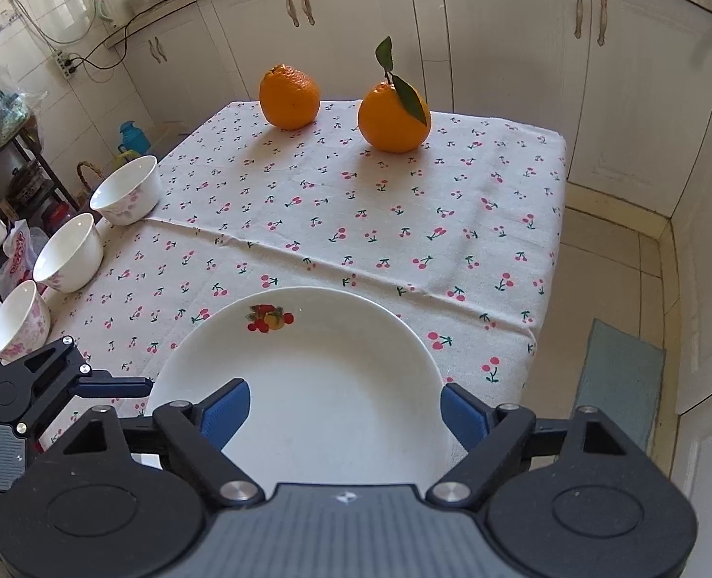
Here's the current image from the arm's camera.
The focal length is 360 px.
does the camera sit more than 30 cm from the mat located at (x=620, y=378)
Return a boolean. True
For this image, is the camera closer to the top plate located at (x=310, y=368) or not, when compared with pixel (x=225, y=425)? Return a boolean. False
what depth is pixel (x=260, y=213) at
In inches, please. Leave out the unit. 14.4
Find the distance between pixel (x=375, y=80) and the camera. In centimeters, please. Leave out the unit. 102.3
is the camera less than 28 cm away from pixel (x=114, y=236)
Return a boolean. False
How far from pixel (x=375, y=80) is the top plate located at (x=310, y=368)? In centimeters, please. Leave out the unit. 108.6
